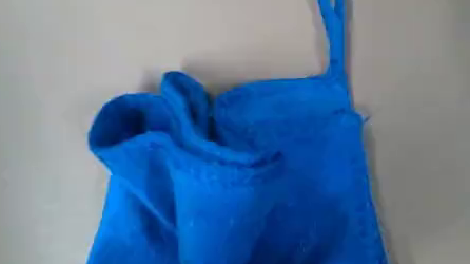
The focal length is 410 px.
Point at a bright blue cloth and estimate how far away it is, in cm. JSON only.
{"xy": [245, 182], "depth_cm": 13.5}
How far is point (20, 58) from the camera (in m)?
0.171
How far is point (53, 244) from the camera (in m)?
0.173
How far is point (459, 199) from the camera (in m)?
0.142
